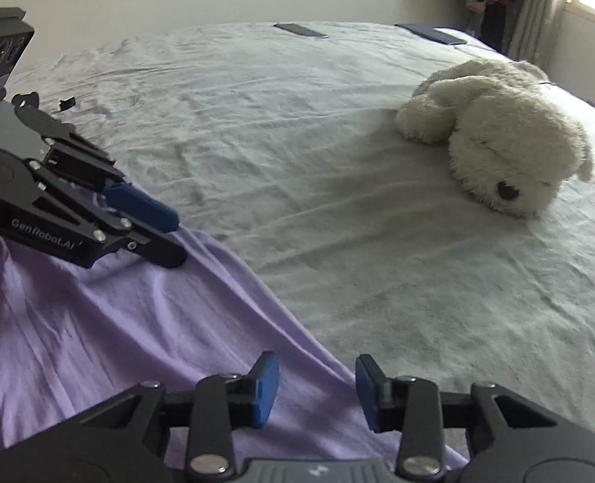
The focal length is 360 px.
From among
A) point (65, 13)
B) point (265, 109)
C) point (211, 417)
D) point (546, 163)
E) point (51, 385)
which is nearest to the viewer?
point (211, 417)

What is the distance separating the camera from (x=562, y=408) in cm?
15.1

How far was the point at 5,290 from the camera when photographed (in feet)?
0.558

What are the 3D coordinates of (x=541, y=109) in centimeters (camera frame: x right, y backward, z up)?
(20.7, -24.6, 12.0)

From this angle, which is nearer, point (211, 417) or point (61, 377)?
point (211, 417)

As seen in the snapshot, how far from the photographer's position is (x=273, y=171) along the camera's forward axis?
30.5 centimetres

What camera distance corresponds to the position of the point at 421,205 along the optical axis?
11.11 inches

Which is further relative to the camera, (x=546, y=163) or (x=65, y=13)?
(x=65, y=13)

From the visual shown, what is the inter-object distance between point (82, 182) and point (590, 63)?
2.498m

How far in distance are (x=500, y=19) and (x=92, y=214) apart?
101.73 inches

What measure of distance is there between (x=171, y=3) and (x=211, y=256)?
1584mm

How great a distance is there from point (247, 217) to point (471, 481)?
9.00 inches

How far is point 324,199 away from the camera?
27.8cm

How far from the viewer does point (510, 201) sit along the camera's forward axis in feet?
0.931

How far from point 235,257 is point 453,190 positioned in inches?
8.22

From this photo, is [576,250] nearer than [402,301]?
No

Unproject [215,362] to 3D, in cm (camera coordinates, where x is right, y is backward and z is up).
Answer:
(-4.0, -16.4, -5.7)

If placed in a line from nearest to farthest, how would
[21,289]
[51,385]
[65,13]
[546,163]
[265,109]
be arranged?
[51,385] < [21,289] < [546,163] < [265,109] < [65,13]

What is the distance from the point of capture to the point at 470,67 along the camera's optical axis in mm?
401

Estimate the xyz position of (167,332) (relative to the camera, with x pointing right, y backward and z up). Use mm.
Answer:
(-67, -173, -45)

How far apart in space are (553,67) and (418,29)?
125.4 cm

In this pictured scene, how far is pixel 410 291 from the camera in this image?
21.2 cm

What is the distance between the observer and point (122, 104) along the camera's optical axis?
17.05 inches
